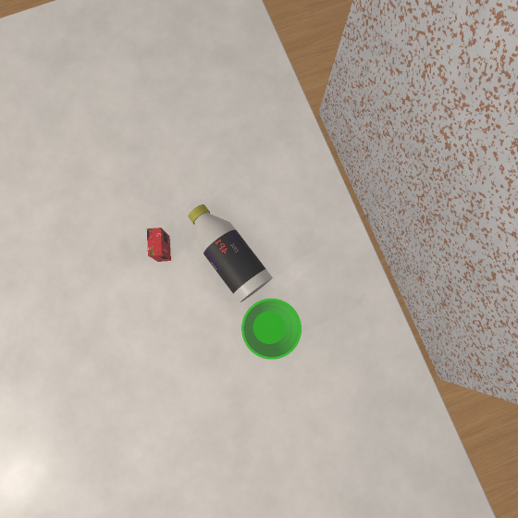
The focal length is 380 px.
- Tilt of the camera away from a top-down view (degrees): 9
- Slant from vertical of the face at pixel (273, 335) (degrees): 90
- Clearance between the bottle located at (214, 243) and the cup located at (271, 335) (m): 0.018
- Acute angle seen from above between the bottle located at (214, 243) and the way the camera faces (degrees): 41
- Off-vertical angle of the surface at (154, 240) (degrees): 90
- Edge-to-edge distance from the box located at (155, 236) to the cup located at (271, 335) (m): 0.141
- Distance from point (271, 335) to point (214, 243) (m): 0.157
